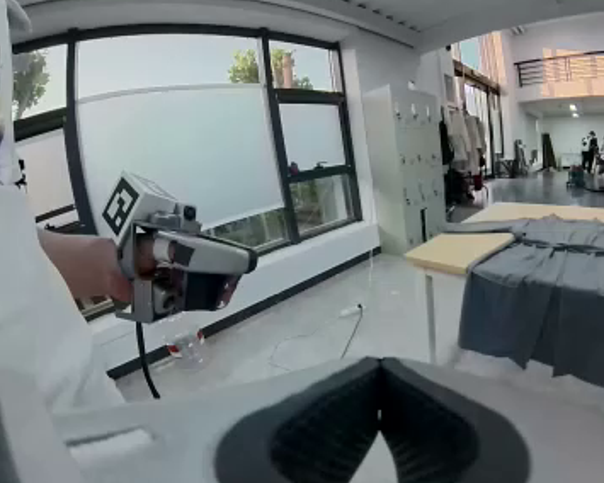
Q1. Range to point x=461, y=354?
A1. 3.8 feet

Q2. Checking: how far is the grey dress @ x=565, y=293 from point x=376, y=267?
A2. 7.4 feet

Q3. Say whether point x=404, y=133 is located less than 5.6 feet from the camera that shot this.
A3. no

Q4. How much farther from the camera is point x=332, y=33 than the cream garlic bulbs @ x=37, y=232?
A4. I can't spot any cream garlic bulbs.

